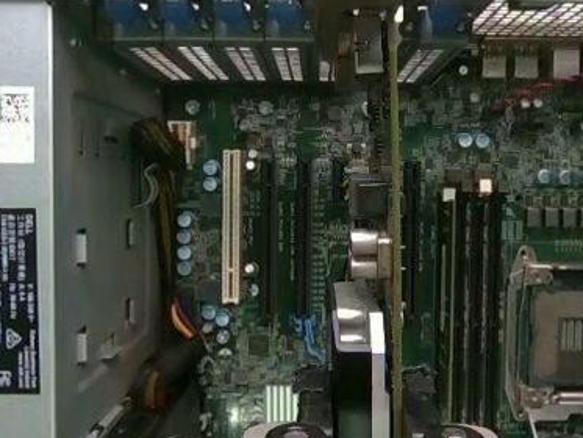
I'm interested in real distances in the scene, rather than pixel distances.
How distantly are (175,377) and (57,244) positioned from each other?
109 mm

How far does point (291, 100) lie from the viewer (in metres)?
0.35

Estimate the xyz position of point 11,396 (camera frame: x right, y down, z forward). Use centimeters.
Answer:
(-9.6, 6.1, 21.8)

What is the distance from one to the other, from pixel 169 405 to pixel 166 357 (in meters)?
0.02

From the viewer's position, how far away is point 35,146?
213mm

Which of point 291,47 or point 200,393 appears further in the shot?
point 200,393

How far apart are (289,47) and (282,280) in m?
0.15

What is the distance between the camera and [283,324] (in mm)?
358

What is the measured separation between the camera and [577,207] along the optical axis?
0.35m

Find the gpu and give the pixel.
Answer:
(393,211)

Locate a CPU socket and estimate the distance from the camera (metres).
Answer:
(575,330), 0.350 metres

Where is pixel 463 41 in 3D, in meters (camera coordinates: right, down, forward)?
(0.069, -0.071, 0.242)

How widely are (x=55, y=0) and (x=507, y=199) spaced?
254mm

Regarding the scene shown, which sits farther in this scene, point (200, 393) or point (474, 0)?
point (200, 393)

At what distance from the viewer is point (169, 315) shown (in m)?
0.33

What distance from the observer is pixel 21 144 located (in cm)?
21.3

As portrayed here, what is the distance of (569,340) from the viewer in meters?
0.35

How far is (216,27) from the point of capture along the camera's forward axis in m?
0.24

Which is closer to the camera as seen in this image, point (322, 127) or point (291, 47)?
point (291, 47)
